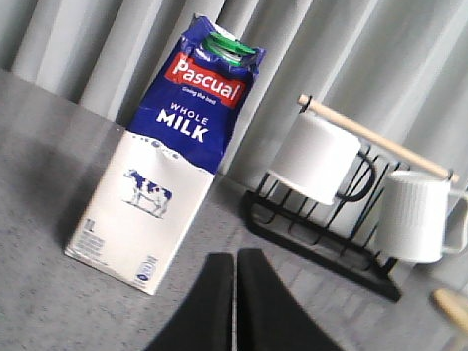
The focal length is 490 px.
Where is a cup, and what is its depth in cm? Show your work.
Location: (409, 235)
Opposite edges: (417, 263), (432, 176)
Span in pixels = √((432 − 417)² + (263 − 176)²) = 88 px
Actual span ≈ 10.8 cm
Distance from the camera = focal length × actual span / span in pixels = 490 × 10.8 / 88 = 60.1 cm
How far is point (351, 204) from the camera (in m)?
0.733
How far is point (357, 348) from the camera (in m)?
0.474
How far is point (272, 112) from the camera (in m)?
0.806
